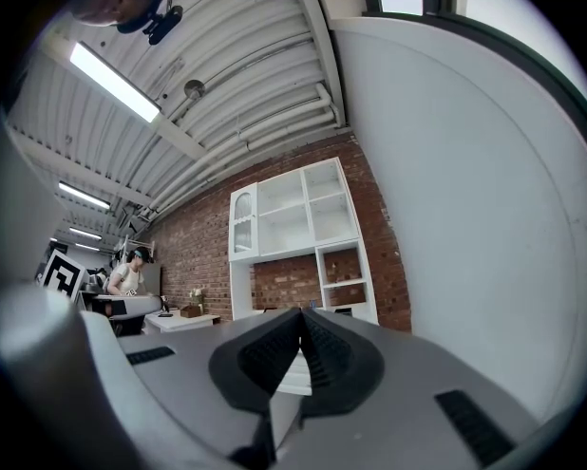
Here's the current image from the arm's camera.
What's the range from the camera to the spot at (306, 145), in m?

1.524 metres

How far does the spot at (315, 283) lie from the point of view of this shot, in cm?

110.5 centimetres

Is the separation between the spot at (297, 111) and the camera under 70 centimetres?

No

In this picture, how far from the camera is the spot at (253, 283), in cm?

131.7 centimetres

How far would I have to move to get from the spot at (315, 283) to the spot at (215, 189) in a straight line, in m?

1.905 metres

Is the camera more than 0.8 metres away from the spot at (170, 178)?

Yes

